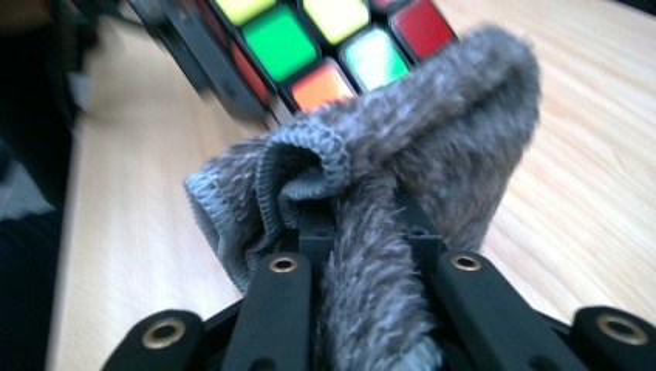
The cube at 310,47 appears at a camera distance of 5.0 in.
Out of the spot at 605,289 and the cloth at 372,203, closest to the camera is the cloth at 372,203.
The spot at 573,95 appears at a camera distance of 11.3 in.
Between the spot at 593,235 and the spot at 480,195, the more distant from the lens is the spot at 593,235.
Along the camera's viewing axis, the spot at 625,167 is 9.0 in out.
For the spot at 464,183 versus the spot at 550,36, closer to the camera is the spot at 464,183.
